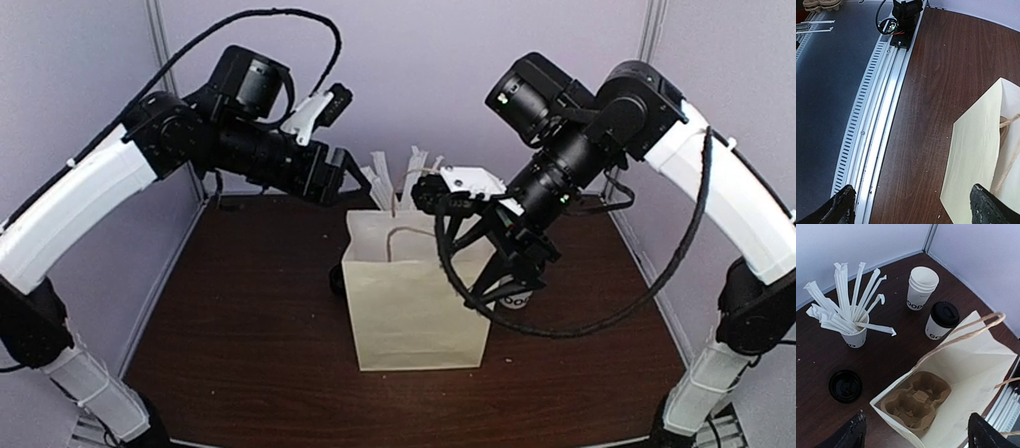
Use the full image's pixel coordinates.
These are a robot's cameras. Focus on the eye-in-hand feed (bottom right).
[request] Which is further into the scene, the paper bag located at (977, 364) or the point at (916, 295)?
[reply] the point at (916, 295)
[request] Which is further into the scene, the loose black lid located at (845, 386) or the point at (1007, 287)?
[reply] the point at (1007, 287)
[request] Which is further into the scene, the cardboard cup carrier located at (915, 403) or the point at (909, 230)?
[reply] the point at (909, 230)
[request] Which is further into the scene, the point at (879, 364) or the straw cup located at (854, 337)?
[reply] the point at (879, 364)
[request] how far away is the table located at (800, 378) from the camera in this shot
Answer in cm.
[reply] about 37.6 cm
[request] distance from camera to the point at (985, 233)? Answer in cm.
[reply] about 52.3 cm
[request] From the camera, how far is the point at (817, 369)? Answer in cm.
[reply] about 40.1 cm
